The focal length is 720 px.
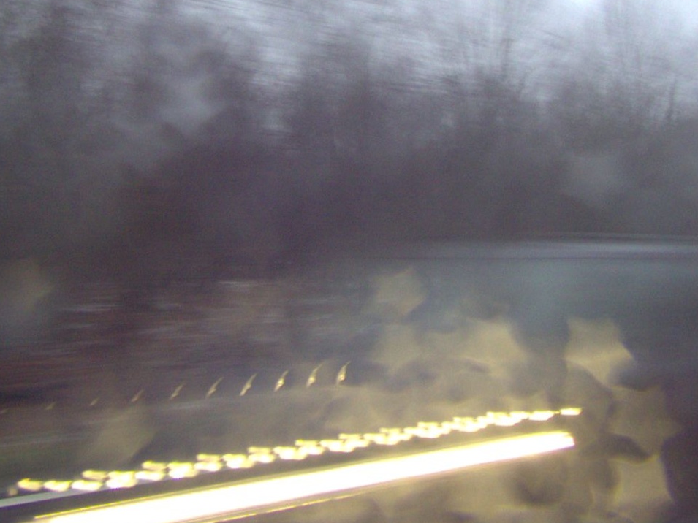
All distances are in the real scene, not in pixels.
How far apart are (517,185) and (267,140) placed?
9214 mm

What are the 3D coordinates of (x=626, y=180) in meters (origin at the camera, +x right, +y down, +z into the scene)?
(6.60, -1.89, 17.61)

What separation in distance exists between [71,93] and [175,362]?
7120 millimetres

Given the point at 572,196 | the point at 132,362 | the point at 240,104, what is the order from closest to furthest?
the point at 240,104 < the point at 132,362 < the point at 572,196

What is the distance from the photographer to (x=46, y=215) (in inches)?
373

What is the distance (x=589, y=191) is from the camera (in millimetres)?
20460

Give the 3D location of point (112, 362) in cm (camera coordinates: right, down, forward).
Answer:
(-525, 215, 1571)

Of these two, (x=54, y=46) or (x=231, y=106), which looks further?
(x=231, y=106)

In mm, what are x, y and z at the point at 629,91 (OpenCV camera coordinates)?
(7536, -4430, 19785)

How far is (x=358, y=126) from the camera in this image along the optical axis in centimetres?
1806

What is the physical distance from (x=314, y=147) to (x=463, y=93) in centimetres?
553

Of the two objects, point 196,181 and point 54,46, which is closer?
point 54,46

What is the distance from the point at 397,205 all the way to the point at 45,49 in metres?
7.69

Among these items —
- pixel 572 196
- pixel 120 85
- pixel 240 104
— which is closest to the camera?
pixel 120 85

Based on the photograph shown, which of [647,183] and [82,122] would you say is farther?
[647,183]

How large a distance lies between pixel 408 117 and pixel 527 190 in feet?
13.7

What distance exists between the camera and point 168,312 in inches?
502

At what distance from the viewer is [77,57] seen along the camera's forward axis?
9.53 metres

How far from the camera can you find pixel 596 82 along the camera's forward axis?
19390mm

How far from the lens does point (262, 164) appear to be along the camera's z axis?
14.4 metres

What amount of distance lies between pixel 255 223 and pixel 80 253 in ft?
11.7

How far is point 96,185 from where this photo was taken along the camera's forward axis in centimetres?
1084

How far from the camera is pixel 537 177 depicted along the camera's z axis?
66.1 feet
